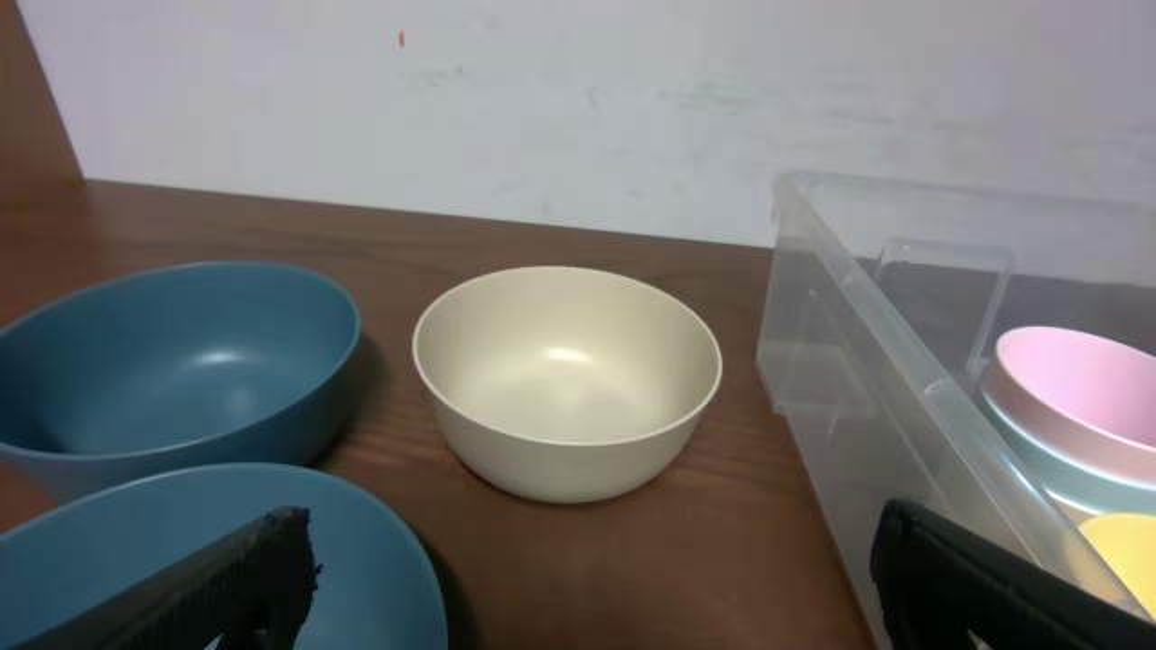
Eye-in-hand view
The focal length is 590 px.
Input: Can you estimate how wide the cream bowl seen at <568, 360> actually is? I need it in millimeters. Roughly is fine.
Output: 155mm
